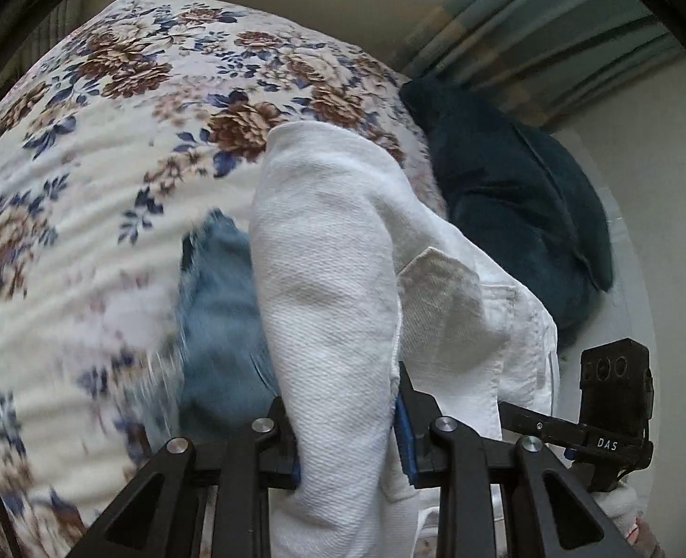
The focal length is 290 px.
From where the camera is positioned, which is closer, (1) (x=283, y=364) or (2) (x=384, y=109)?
(1) (x=283, y=364)

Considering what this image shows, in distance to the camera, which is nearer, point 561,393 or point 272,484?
point 272,484

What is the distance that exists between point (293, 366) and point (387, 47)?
1.390m

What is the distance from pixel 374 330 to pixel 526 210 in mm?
703

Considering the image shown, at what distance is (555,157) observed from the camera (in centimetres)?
71.9

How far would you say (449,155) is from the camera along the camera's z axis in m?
0.714

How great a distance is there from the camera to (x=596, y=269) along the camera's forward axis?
62.6 cm

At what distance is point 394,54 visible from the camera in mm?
985

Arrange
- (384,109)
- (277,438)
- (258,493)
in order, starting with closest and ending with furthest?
(258,493) < (277,438) < (384,109)

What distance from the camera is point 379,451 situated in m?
0.087

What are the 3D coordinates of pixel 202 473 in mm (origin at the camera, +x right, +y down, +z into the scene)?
(-42, 56, 63)

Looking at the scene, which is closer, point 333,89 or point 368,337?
point 368,337

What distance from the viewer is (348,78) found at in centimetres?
74.4

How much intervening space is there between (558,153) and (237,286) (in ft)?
3.534

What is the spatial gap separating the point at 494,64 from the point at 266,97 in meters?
1.083

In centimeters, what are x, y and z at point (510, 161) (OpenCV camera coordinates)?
(43.9, -31.6, 62.6)

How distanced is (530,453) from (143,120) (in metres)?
0.705

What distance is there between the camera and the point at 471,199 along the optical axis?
66.0 centimetres

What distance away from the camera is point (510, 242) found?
23.83 inches

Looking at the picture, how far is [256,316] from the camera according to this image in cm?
26.7

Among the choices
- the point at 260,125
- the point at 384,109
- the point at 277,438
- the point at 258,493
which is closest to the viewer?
the point at 258,493

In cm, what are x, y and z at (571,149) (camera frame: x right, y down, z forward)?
(111.2, -65.8, 97.3)

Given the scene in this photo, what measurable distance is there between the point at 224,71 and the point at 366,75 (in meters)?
0.477
